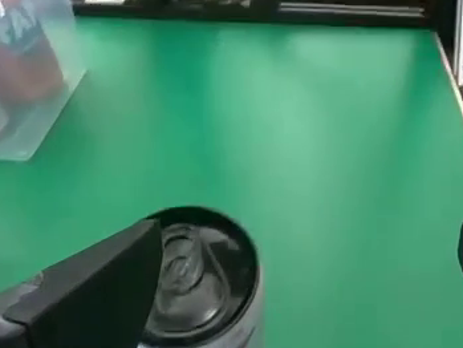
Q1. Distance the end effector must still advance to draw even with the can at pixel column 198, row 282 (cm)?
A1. Around 2.2cm.

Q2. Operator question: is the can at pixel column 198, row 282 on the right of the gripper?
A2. Nope.

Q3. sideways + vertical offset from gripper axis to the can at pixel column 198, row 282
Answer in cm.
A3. 3.5cm to the left, 2.9cm down.

